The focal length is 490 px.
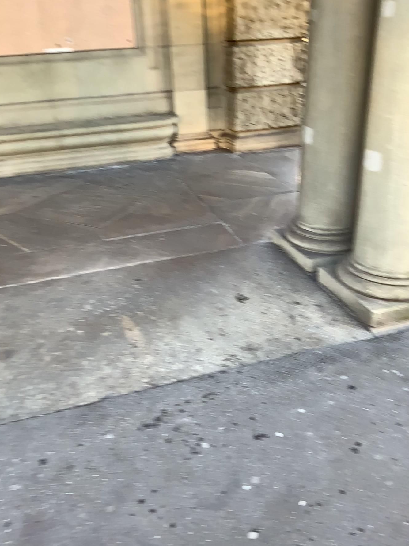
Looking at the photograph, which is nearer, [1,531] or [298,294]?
[1,531]

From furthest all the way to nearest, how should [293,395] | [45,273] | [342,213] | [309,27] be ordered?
1. [45,273]
2. [342,213]
3. [309,27]
4. [293,395]

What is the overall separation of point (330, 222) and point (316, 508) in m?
1.92

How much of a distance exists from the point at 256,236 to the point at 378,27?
1770mm

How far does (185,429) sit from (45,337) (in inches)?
41.6

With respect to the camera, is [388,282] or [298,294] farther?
[298,294]

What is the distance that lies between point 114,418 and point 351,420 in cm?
101

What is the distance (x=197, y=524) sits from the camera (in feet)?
5.46

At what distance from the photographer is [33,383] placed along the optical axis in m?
2.34

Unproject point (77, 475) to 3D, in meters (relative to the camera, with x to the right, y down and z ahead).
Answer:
(-0.48, 0.77, 1.86)

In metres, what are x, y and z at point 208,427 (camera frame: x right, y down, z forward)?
(0.02, 0.65, 2.06)

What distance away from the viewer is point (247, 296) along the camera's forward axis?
117 inches

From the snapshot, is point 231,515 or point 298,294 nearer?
point 231,515

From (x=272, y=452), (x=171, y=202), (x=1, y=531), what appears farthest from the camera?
(x=171, y=202)

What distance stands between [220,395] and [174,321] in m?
0.66

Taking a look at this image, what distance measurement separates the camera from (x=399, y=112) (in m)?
2.24

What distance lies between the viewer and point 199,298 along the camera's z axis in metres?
2.98

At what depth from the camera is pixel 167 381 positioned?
232 centimetres

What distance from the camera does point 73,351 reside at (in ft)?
8.38

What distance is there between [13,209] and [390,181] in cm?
352

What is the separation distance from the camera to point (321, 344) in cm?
253

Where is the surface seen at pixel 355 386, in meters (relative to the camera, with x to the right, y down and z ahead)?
(0.69, 0.52, 2.25)

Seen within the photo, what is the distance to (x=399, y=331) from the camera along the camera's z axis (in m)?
2.59
